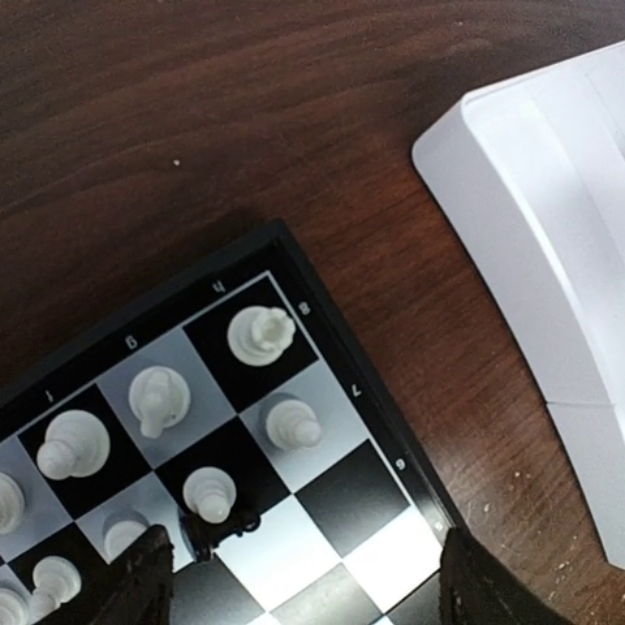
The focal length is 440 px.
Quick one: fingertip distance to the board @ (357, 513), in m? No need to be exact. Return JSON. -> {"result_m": 0.05}
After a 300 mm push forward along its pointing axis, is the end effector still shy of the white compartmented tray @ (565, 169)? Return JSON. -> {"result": false}
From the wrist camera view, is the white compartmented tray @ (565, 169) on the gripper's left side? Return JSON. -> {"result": false}
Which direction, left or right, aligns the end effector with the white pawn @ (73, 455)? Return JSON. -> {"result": "left"}
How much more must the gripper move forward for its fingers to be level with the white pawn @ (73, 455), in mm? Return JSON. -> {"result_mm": 7}
